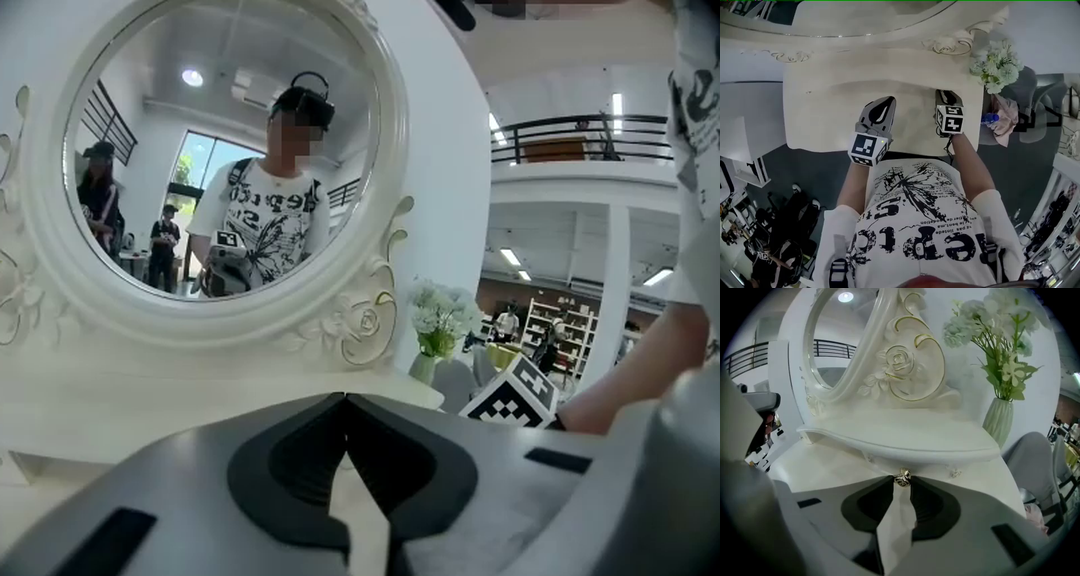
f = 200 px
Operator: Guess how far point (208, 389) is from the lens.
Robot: approx. 0.194 m
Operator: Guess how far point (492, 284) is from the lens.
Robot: approx. 4.700 m
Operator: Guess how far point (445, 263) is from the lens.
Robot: approx. 0.541 m
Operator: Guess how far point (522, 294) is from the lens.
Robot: approx. 4.363 m
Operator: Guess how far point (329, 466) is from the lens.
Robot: approx. 0.081 m
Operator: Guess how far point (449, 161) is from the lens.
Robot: approx. 0.489 m
